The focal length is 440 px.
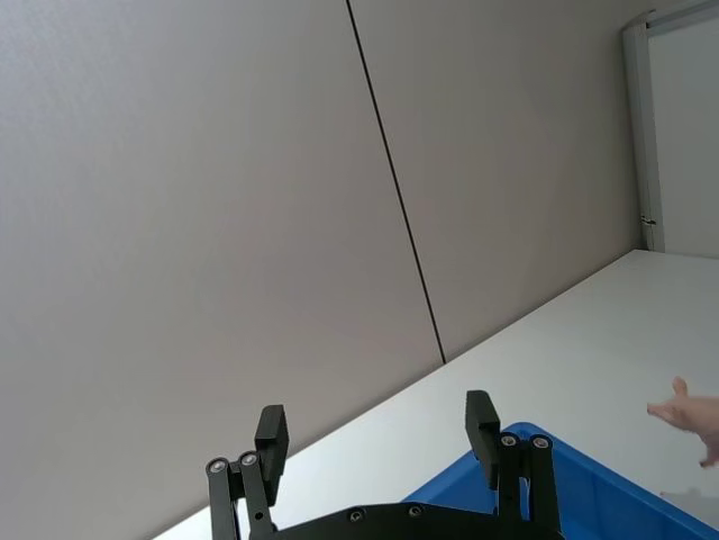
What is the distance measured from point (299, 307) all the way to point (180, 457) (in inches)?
7.95

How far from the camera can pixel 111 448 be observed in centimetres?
43.5

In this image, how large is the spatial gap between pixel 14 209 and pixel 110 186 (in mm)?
77

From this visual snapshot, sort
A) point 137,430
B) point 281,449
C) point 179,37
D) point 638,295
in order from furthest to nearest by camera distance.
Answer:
1. point 638,295
2. point 137,430
3. point 179,37
4. point 281,449

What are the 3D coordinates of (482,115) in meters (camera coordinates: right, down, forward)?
(0.160, -0.195, 0.582)

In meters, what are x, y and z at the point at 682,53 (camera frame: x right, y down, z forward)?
(0.433, -0.283, 0.591)

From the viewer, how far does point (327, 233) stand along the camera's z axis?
512 mm

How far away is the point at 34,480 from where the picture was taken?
1.332 ft

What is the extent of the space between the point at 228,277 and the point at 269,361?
0.355 feet

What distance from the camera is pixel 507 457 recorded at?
149mm

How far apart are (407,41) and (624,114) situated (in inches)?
16.00

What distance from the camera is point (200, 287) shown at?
45.6cm

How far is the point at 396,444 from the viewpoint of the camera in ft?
1.587

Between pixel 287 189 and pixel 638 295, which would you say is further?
pixel 638 295

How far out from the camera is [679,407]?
28.7 centimetres

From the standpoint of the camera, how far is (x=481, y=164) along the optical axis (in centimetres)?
59.4

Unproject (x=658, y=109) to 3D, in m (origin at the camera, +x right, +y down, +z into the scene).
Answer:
(0.435, -0.224, 0.640)

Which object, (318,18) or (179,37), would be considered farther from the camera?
(318,18)

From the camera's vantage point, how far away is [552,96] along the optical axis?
0.628 m

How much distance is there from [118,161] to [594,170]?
659mm

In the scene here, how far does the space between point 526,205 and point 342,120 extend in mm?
306

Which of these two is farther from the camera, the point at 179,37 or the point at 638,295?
the point at 638,295

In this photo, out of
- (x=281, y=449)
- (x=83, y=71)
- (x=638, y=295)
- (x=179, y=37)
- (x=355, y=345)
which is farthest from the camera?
(x=638, y=295)
